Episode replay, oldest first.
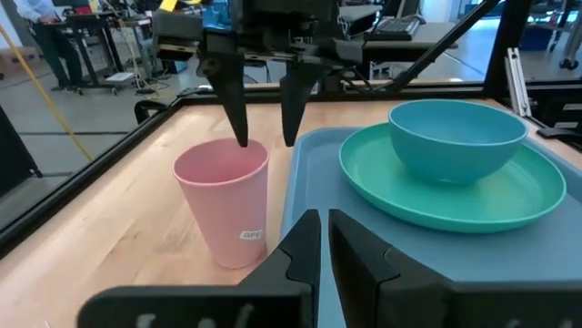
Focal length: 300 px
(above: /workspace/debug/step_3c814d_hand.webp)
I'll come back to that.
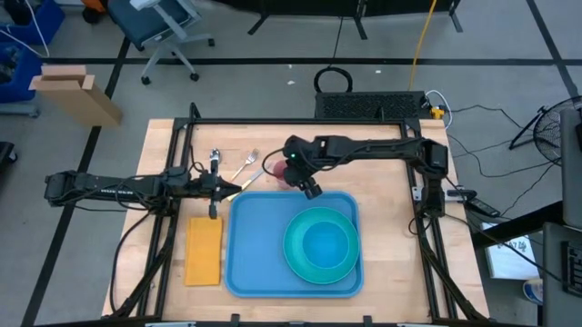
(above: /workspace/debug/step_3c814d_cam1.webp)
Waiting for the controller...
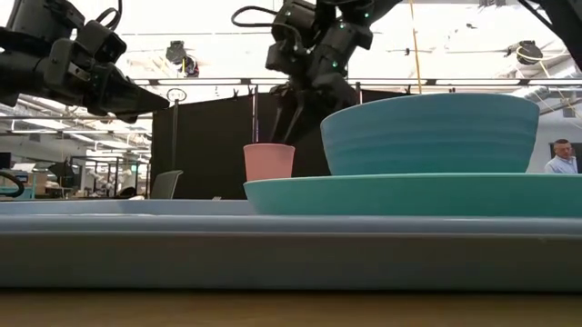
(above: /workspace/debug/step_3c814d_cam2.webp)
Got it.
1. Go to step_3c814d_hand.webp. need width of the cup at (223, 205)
6.7 centimetres
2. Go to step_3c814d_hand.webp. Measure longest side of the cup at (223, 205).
12.1 centimetres
